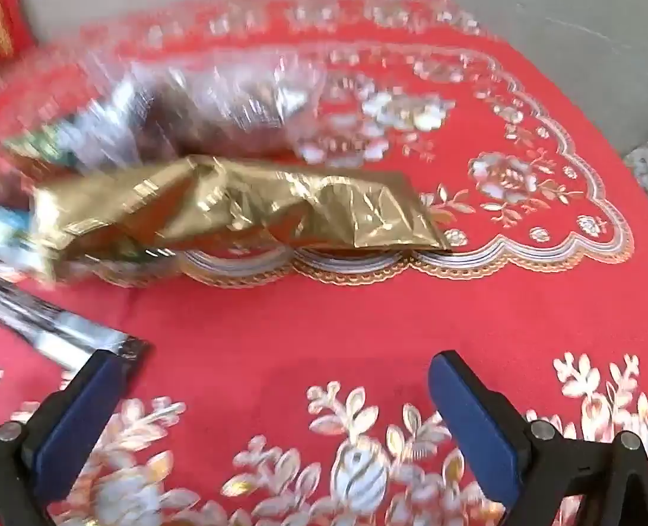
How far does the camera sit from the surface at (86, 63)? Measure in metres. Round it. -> Its depth is about 0.35 metres.
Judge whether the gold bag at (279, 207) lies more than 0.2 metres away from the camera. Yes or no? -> no
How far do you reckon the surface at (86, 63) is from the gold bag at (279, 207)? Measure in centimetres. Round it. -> Close to 42 centimetres.
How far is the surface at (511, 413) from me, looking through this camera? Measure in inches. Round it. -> About 3 inches.
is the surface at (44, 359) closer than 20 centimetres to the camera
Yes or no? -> yes
